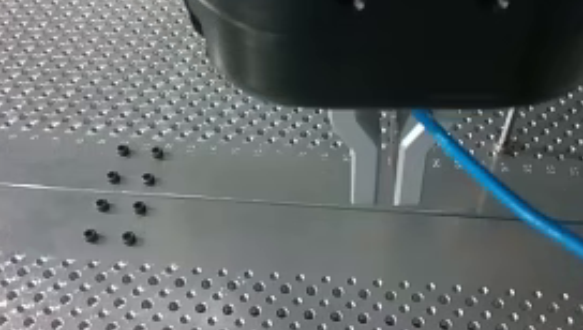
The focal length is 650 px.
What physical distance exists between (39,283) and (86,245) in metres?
0.04

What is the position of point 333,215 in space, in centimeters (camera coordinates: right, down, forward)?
(3.5, 4.2, 53.7)

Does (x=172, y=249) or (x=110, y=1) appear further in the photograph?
(x=110, y=1)

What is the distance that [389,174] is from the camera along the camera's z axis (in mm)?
559

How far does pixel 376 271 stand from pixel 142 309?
0.18 m

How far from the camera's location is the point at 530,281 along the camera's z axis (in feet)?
1.60

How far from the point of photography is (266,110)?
0.62 meters

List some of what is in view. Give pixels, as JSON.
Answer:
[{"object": "cable", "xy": [562, 236]}]

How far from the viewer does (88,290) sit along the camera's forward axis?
500mm

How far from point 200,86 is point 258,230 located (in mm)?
181

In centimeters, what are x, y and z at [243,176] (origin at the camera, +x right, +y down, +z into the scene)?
(-4.1, 1.0, 56.6)

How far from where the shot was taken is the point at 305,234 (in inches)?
20.67

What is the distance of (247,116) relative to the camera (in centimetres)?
61.3

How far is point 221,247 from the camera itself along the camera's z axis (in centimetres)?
52.0

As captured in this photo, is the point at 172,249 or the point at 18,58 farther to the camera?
the point at 18,58

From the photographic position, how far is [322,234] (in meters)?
0.52

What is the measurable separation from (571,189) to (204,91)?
348 mm

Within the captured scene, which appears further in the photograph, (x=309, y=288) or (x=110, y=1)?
(x=110, y=1)
